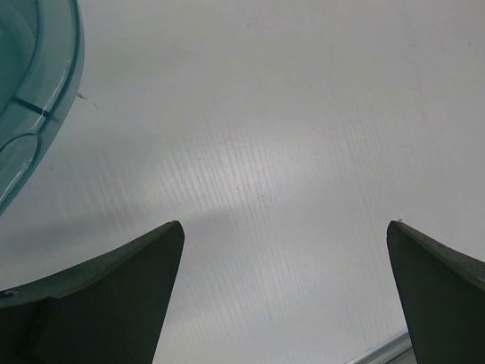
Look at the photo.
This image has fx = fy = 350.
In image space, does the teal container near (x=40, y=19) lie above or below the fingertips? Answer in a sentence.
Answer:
In the image, the teal container near (x=40, y=19) is above the fingertips.
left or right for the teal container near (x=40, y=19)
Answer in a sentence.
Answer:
Relative to the end effector, the teal container near (x=40, y=19) falls on the left.
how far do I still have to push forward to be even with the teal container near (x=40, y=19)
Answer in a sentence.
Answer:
The fingertips would draw level with the teal container near (x=40, y=19) after a forward move of 0.074 metres.
